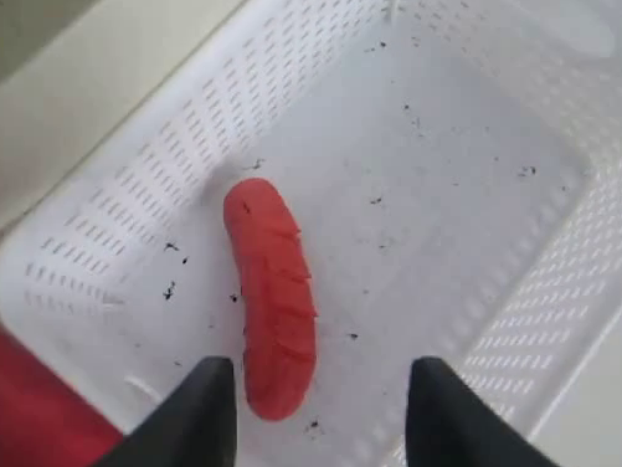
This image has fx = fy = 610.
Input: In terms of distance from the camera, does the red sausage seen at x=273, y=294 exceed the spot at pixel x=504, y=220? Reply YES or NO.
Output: NO
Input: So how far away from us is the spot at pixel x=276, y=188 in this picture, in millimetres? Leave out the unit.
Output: 267
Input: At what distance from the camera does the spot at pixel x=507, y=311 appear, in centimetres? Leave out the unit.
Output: 25.3
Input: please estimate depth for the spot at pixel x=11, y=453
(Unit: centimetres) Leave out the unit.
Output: 23.4
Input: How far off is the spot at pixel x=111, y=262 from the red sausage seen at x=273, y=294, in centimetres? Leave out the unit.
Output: 6.1
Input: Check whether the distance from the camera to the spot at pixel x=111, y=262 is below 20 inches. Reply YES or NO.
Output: YES
